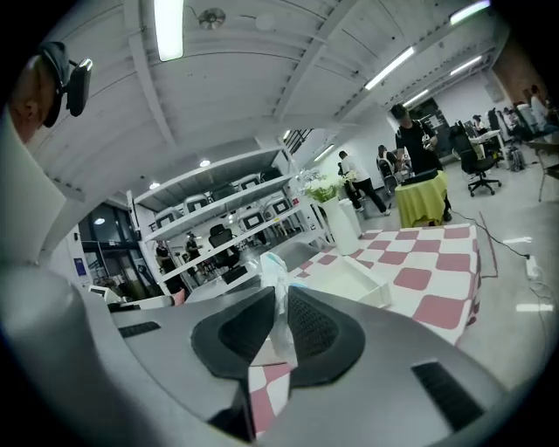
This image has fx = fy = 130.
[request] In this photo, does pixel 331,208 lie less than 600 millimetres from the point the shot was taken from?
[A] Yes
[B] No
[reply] [A]
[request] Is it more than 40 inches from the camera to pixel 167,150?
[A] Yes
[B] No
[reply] [A]
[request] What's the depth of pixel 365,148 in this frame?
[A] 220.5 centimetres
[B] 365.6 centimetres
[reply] [B]
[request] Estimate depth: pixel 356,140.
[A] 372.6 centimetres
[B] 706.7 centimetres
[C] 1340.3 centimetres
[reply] [A]
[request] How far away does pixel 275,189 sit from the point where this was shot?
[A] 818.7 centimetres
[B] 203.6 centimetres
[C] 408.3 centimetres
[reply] [B]
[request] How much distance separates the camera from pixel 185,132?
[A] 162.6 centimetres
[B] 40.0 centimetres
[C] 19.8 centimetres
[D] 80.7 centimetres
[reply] [A]
